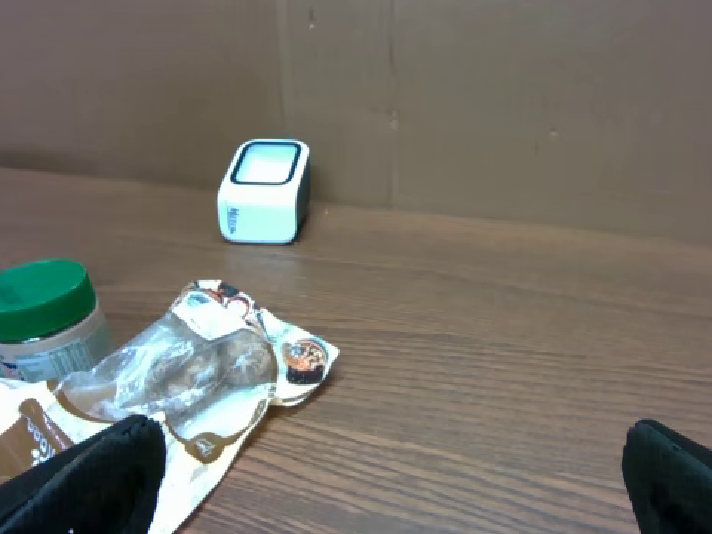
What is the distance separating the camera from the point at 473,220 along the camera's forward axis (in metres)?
0.605

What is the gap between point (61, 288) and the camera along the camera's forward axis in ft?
1.079

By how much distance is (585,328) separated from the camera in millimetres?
405

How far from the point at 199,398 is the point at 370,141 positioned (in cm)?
40.1

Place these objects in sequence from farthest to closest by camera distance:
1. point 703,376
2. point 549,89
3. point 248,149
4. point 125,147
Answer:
point 125,147 > point 248,149 > point 549,89 > point 703,376

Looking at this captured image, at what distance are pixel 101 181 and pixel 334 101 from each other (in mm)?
398

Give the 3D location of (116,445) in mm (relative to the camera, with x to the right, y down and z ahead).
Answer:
(-40, 30, 84)

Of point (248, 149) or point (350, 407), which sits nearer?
point (350, 407)

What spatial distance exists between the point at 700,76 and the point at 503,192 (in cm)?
23.4

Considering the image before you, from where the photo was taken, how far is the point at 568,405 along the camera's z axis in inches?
12.98

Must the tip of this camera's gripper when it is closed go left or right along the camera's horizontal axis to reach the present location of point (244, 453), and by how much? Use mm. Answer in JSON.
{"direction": "left", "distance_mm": 78}

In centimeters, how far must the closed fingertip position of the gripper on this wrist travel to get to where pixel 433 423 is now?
24.2

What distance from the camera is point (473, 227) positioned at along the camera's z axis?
1.927 ft

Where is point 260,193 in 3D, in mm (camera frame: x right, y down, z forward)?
(-103, -81, 538)

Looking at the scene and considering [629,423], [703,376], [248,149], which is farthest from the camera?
[248,149]

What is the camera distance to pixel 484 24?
50.8 centimetres

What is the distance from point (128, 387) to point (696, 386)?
1.298 ft

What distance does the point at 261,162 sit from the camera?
1.878 feet

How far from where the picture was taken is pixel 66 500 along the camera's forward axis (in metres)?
0.072

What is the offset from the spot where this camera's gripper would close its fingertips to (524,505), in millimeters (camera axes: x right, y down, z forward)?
(88, 101, 172)

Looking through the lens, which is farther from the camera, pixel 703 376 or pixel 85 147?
pixel 85 147

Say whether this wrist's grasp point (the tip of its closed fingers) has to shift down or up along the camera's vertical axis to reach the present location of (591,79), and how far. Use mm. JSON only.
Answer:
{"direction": "up", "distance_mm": 237}

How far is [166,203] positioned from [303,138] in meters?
0.208

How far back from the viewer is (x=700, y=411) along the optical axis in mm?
317

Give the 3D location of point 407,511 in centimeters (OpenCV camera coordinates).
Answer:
(2.9, 13.7, 26.9)

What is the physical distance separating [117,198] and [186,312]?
0.427m

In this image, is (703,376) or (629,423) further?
(703,376)
